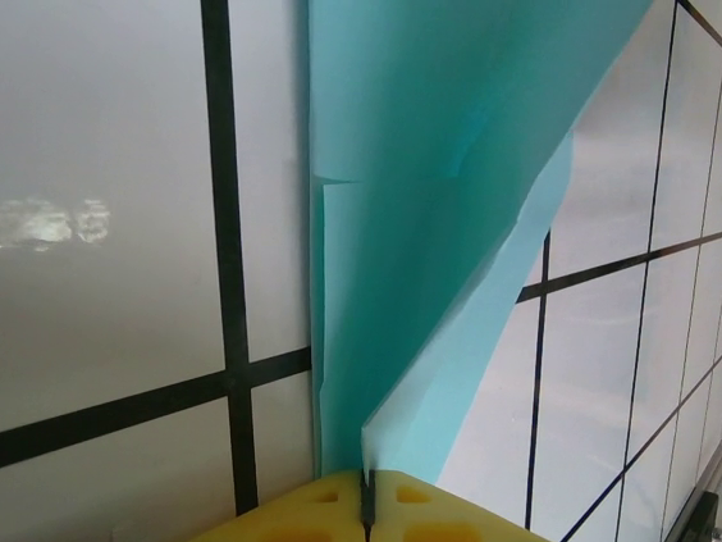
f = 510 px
Need depth of the turquoise-blue paper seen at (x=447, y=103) from the camera. Report lengths in millimetres. Say it as you would aloud.
Ninety-five millimetres

up or down in the picture so the gripper points at the turquoise-blue paper
Up

The turquoise-blue paper, left of the hand or right of it?
Right

